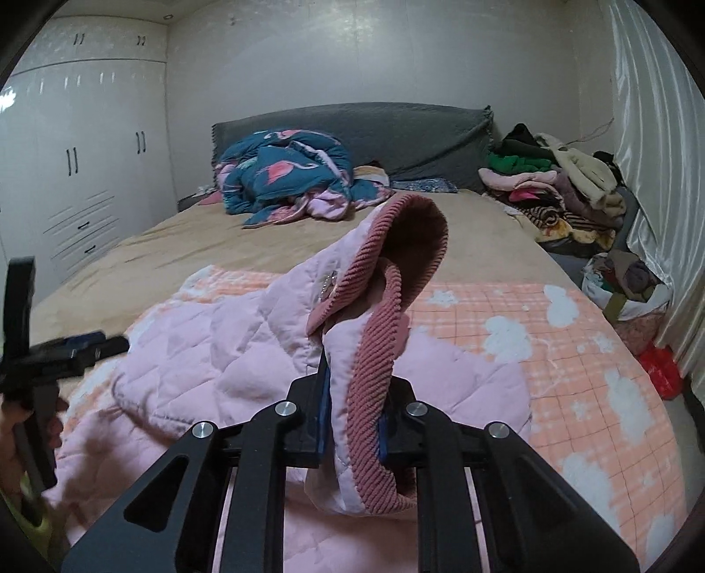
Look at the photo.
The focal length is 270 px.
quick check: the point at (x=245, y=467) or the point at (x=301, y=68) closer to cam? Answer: the point at (x=245, y=467)
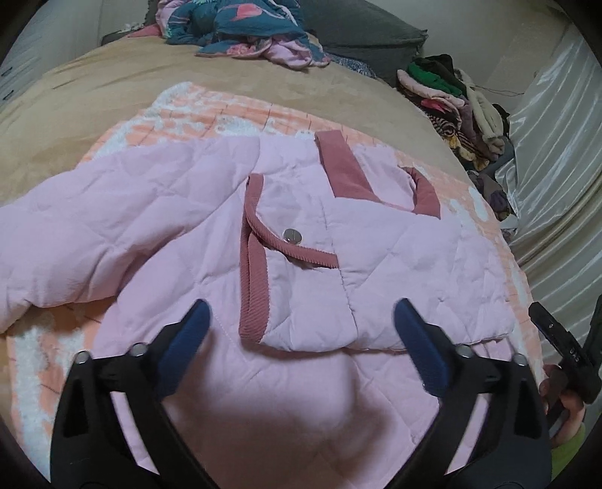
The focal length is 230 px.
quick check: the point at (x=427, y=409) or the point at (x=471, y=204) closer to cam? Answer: the point at (x=427, y=409)
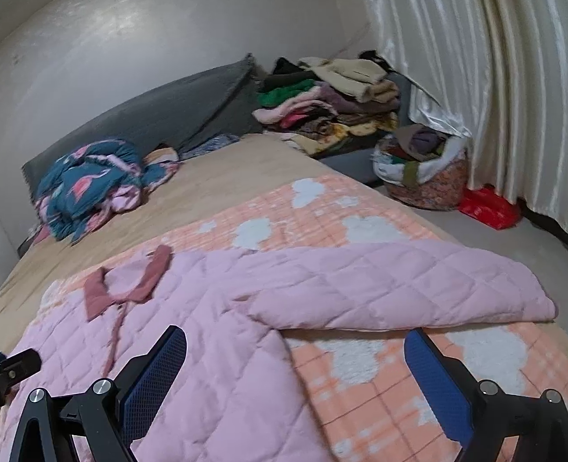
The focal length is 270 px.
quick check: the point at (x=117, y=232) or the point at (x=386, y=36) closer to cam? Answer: the point at (x=117, y=232)
